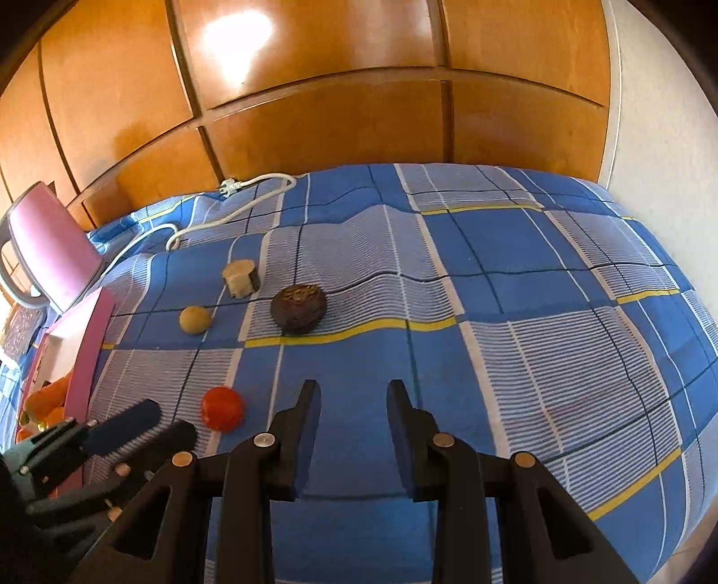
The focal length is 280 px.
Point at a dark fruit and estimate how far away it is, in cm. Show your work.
Pixel: (297, 309)
Edges: (269, 309), (326, 309)
Apparent size = 326 - 269 = 57 px
Physical size ~ 4.3 cm
Distance = focal length * physical size / apparent size = 280 * 4.3 / 57 = 21.1 cm
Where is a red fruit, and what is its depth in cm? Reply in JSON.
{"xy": [222, 409], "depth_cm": 14.8}
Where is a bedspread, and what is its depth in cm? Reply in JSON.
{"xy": [516, 279], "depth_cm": 20.7}
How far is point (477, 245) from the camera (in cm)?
24.1
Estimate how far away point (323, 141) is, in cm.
37.4
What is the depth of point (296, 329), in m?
0.206
